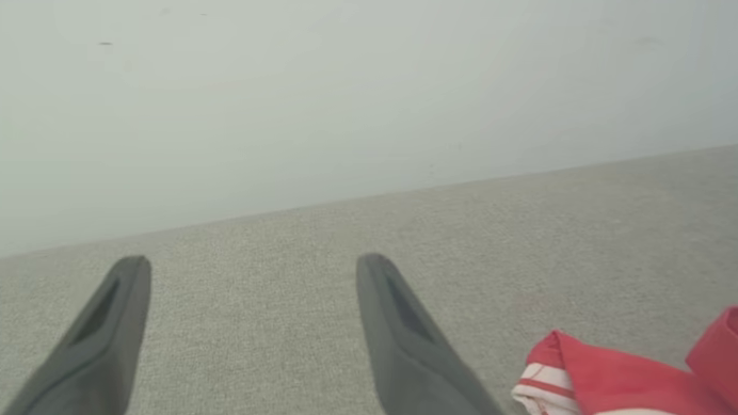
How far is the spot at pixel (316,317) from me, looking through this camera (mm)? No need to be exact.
332 millimeters
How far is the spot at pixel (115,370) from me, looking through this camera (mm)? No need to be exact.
75 millimeters
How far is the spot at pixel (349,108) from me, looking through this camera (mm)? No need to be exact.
677 millimeters
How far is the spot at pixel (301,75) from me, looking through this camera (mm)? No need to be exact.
646 millimeters
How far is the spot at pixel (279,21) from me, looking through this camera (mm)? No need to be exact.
617 millimeters
